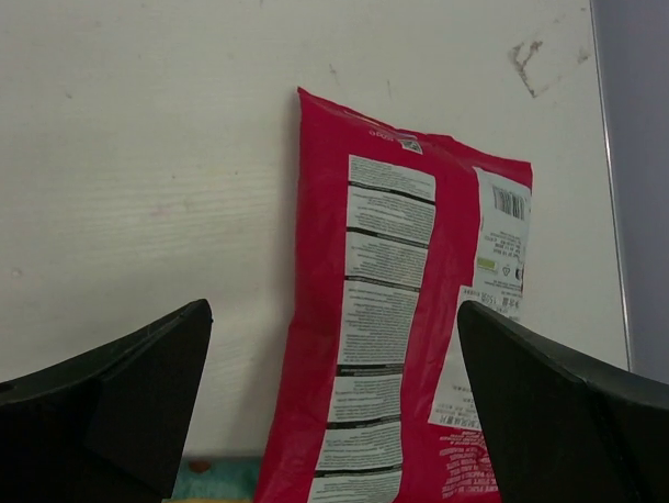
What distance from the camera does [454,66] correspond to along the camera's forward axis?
1.061 feet

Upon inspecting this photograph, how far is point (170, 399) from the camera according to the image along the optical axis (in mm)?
114

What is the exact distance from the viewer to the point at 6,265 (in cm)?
20.9

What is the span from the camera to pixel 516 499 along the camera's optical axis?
10.2 cm

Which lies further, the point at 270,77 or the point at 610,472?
the point at 270,77

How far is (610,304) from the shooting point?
396mm

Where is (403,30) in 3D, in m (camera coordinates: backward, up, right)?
(-0.305, 0.156, 0.048)

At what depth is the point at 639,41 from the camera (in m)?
0.405

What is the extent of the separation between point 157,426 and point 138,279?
145 mm

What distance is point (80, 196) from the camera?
0.223 m

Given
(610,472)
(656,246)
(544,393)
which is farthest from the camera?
(656,246)

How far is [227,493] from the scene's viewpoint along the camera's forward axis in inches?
9.24

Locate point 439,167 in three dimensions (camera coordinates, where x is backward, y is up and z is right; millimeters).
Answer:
(-274, 53, 66)

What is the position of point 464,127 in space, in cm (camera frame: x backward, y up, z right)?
(-32.6, 9.3, 9.8)

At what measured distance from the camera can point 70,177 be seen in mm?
221

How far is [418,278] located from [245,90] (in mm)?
152

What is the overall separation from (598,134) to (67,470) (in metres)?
0.453

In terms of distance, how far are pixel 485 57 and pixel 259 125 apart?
0.637 ft

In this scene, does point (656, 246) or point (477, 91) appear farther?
point (656, 246)

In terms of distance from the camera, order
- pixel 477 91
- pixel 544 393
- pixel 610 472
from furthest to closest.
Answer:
pixel 477 91 → pixel 544 393 → pixel 610 472

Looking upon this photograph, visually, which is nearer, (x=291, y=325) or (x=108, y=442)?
(x=108, y=442)

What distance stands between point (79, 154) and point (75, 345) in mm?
99

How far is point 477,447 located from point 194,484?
18.1 cm
